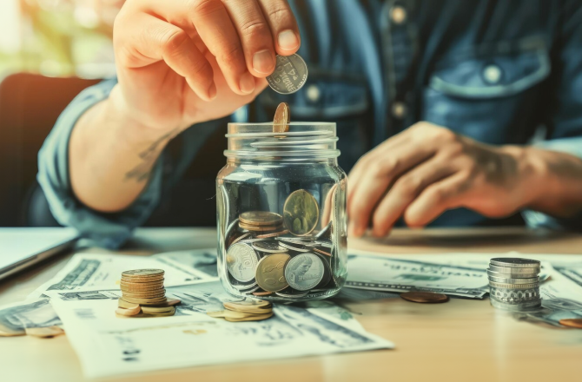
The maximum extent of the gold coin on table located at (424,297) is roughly 1.0 inches.
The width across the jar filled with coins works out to 2.6 inches.
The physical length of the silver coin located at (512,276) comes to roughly 1.0 inches.
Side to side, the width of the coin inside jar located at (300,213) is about 0.9 inches.
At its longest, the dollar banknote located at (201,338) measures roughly 5.6 inches.
